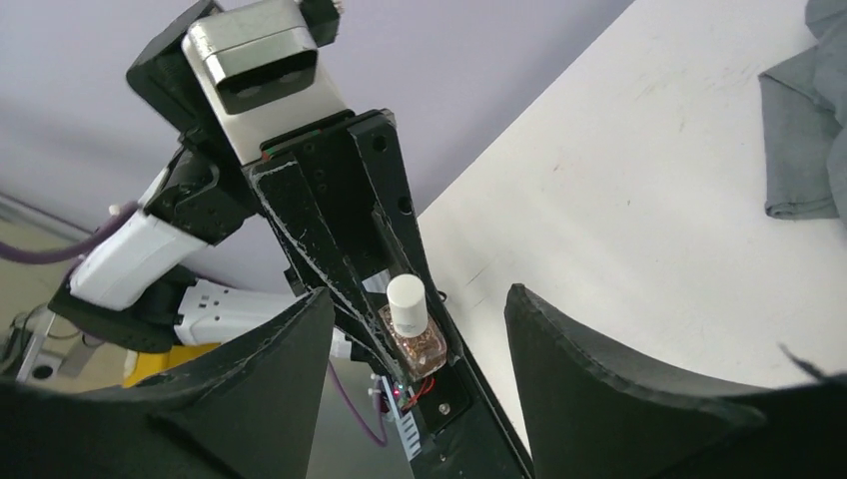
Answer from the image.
- gripper advance to level with the white cap at column 407, row 291: 0.6 in.
- range to the bottle from gripper tips: 1.6 in.
